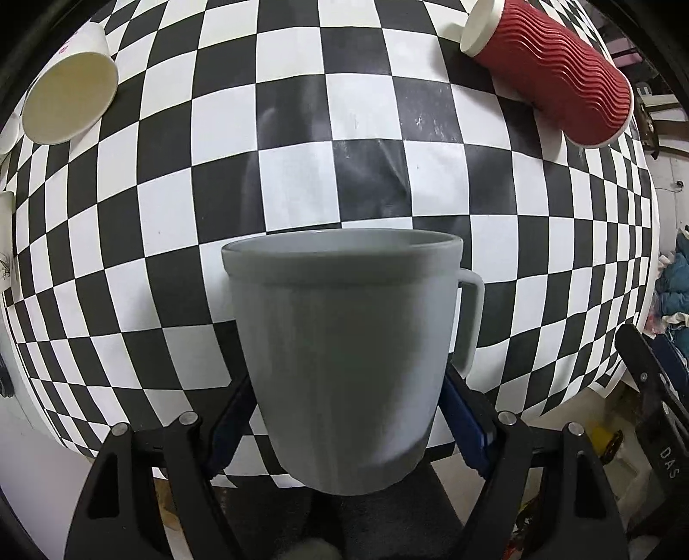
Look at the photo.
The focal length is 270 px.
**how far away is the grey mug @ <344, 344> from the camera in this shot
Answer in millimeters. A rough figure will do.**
68 millimeters

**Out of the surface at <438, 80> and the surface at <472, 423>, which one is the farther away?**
the surface at <438, 80>

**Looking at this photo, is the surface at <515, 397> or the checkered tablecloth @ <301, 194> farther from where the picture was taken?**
the surface at <515, 397>

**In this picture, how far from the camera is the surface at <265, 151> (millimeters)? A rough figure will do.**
134 millimeters

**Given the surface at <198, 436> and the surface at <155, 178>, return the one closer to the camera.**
the surface at <198, 436>

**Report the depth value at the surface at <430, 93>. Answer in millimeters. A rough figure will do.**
133 millimeters

